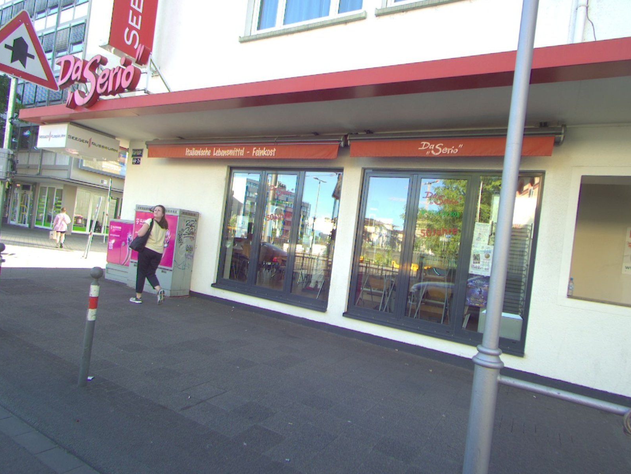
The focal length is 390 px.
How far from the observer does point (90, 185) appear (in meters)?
24.2

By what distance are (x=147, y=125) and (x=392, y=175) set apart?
16.9ft

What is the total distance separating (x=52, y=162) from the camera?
2613 cm

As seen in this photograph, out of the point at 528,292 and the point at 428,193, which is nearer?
the point at 528,292

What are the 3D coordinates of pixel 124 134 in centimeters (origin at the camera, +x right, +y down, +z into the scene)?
(-440, -226, 919)

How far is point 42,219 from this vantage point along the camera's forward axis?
27.0 meters

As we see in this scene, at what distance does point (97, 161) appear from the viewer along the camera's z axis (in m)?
9.96

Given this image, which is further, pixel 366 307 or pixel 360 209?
pixel 366 307

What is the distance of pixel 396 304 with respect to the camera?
6.86m

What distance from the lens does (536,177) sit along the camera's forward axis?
5.20 meters

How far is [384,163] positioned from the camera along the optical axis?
6.23 metres

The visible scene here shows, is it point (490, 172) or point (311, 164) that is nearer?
point (490, 172)

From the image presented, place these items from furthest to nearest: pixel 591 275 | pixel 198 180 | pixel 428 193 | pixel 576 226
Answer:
pixel 198 180 → pixel 591 275 → pixel 428 193 → pixel 576 226

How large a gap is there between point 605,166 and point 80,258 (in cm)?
1487

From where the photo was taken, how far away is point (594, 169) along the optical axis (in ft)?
15.8

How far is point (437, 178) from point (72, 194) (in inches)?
1015

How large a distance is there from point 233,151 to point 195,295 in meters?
3.00

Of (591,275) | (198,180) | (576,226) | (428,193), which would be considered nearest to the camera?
(576,226)

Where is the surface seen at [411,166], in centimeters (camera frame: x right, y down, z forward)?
(149, -105, 602)

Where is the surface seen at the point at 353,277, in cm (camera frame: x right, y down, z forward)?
(63, 64, 635)

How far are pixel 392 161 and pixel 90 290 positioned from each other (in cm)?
622

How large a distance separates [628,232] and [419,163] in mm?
3625

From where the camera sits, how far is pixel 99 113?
760 centimetres
